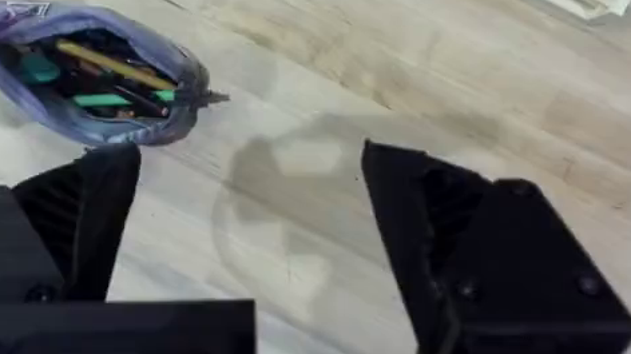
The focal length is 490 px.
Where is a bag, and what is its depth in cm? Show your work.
Position in the image: (15, 32)
Edges: (56, 131), (115, 13)
Size in the image = √((115 − 56)² + (131 − 13)²) = 132 px
Real size ≈ 10.6 cm
Distance = focal length × real size ÷ size in the image = 490 × 10.6 ÷ 132 = 39.3 cm
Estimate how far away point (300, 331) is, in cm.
46.1
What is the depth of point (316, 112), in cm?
46.4
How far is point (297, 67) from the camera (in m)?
0.466
